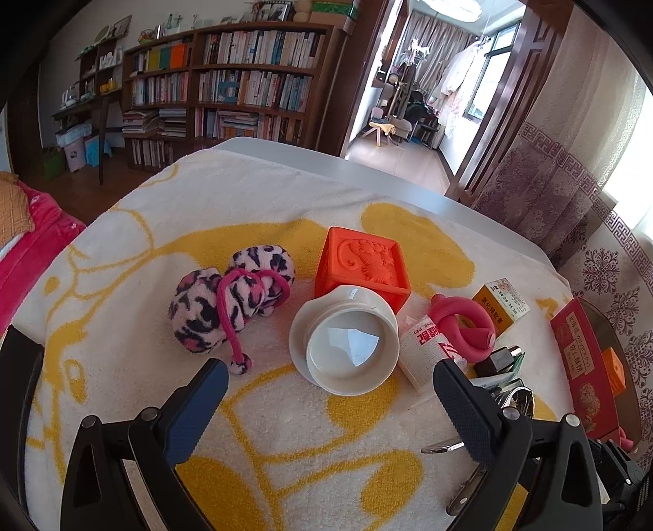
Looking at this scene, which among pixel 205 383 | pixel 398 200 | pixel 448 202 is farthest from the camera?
pixel 448 202

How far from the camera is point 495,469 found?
43 millimetres

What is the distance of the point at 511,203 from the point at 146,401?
2.454 feet

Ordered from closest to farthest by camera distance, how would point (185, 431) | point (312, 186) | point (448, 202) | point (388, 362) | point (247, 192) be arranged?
1. point (185, 431)
2. point (388, 362)
3. point (247, 192)
4. point (312, 186)
5. point (448, 202)

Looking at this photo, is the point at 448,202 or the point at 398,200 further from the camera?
the point at 448,202

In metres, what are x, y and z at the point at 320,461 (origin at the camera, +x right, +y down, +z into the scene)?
(-0.005, 0.096, 0.115)

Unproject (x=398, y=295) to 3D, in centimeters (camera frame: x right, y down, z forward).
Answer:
(4.2, 0.5, 15.0)

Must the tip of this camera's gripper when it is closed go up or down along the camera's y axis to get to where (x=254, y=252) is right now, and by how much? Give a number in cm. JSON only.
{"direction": "up", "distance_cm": 5.7}

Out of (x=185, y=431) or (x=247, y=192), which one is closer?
(x=185, y=431)

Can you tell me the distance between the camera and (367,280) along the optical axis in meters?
0.15

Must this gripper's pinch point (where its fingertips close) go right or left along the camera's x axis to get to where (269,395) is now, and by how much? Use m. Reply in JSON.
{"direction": "left", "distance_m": 0.036}

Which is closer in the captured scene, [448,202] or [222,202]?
[222,202]

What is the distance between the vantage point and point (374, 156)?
2620mm

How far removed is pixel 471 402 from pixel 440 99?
13.053 feet

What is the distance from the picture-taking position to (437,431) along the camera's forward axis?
14.0cm

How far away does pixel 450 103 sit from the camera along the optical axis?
2.18 metres

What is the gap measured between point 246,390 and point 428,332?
117 mm

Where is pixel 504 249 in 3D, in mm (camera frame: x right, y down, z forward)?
(309, -67, 366)

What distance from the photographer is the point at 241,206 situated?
253 millimetres

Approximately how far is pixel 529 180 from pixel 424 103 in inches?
155.80

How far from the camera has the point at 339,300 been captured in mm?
134

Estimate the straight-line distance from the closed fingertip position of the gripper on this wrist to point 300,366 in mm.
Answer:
23

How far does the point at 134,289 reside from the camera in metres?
0.15

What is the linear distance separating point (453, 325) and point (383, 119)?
3747mm

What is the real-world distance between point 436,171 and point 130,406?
11.677 ft

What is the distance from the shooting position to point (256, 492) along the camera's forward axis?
3.70 inches

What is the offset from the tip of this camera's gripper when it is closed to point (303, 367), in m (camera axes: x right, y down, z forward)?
(-0.015, 0.011, 0.009)
